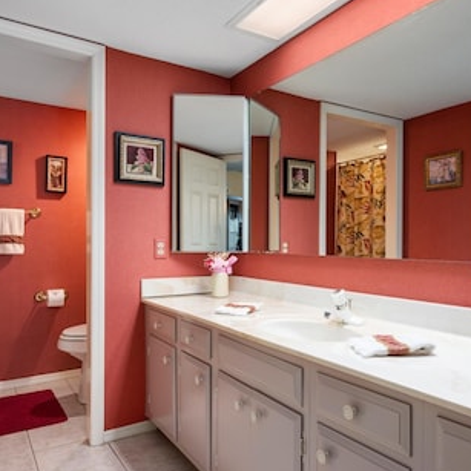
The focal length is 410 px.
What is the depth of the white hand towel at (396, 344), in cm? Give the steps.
Edge pixels: (350, 347), (434, 345)
True size ≈ 26.5 cm
Size in pixels = sqrt((434 - 350)^2 + (347 - 345)^2) = 84 px
Distance from the camera = focal length * true size / size in pixels = 410 * 26.5 / 84 = 129.3 cm
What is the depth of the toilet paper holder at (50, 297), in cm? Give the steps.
Edge pixels: (33, 298), (67, 297)
True size ≈ 29.0 cm
Size in pixels = sqrt((67 - 33)^2 + (298 - 297)^2) = 34 px
Distance from the camera = focal length * true size / size in pixels = 410 * 29.0 / 34 = 349.7 cm
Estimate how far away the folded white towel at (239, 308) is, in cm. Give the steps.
Edge pixels: (215, 309), (258, 309)
True size ≈ 21.6 cm
Size in pixels = 258 - 215 = 43 px
Distance from the camera = focal length * true size / size in pixels = 410 * 21.6 / 43 = 206.0 cm
